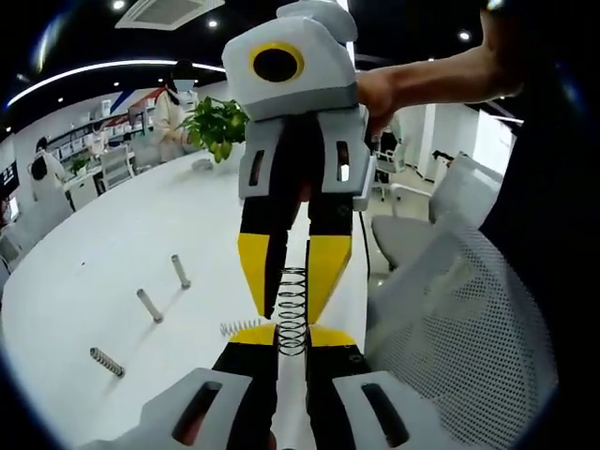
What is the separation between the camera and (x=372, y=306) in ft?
0.836

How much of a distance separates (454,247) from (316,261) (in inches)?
7.03

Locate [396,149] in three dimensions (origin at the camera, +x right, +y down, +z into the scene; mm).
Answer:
(1433, -1188, 2365)

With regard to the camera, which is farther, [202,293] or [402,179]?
[402,179]

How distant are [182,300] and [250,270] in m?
0.214

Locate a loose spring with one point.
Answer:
(241, 326)

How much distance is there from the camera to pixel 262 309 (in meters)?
0.101

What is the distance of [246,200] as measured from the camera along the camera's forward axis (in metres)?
0.115

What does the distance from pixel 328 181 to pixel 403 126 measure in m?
5.619

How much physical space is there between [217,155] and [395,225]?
957 millimetres

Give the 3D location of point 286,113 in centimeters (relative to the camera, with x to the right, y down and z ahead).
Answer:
(-0.6, -7.9, 11.4)

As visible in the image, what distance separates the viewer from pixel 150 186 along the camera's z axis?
684 mm

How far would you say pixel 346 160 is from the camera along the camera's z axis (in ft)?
0.341

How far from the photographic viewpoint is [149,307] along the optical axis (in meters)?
0.190

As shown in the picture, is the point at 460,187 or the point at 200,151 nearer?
the point at 460,187

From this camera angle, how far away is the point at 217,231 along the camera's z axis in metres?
0.402

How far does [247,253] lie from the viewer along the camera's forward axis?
4.19 inches
